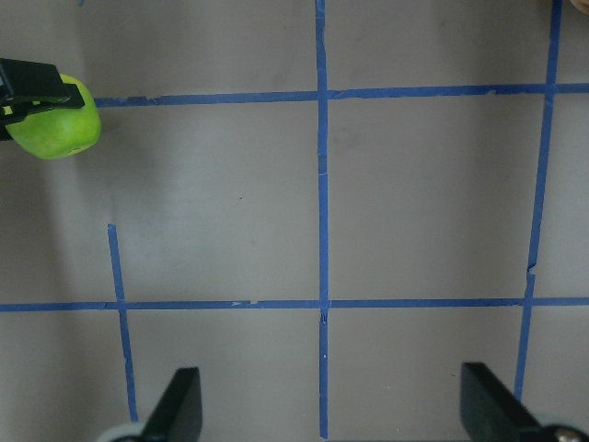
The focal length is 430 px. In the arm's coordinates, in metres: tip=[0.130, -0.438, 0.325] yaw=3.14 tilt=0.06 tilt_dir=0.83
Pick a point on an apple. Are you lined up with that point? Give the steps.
Apple: at (58, 133)
Where the gripper would land: (320, 225)
Offset right in the picture ≈ -0.243 m
Offset up in the picture ≈ 0.107 m
Picture right, in the arm's axes = (cos(yaw), sin(yaw)) = (cos(3.14), sin(3.14)) = (-1.000, 0.002)
Picture up, in the arm's axes = (-sin(yaw), cos(yaw)) = (-0.002, -1.000)
Move = offset right × picture right + offset up × picture up = -0.243 × (-1.000, 0.002) + 0.107 × (-0.002, -1.000) = (0.243, -0.107) m
Goal = tip + move = (0.130, -0.438) + (0.243, -0.107) = (0.373, -0.545) m
Distance to move = √(0.243² + (-0.107)²) = 0.266 m
Lined up (within 0.02 m)? 0.266 ≥ 0.02, so no
